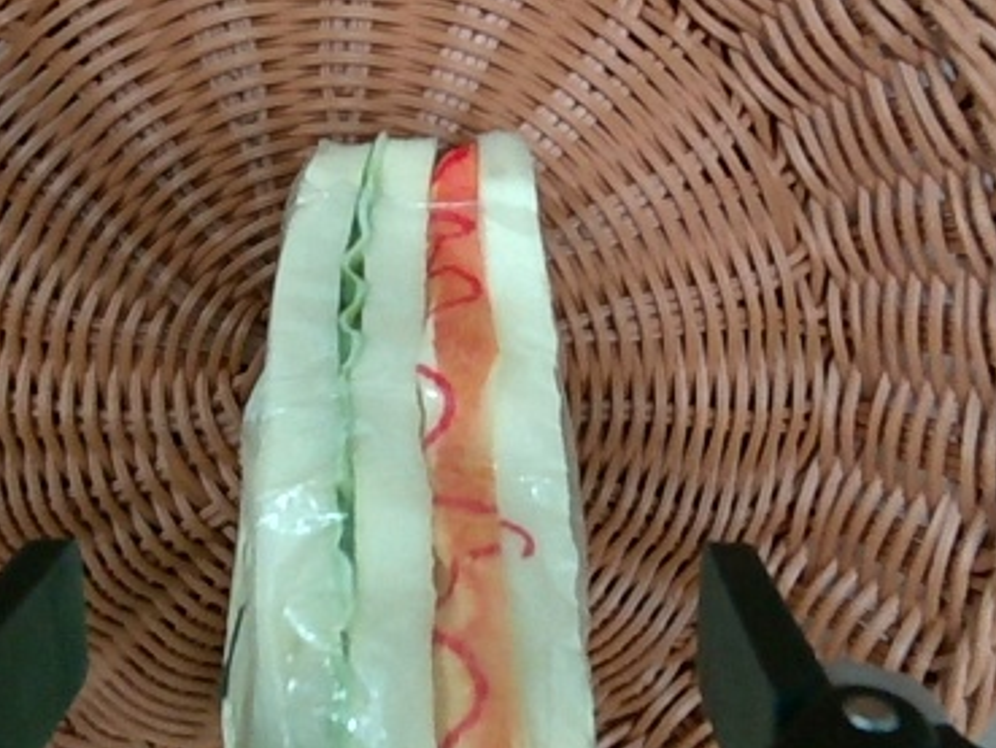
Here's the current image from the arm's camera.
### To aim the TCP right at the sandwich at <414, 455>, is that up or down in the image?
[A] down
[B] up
[B] up

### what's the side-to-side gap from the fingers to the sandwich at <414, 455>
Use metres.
0.002 m right.

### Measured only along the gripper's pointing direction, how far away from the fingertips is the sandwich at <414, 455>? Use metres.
0.007 m.

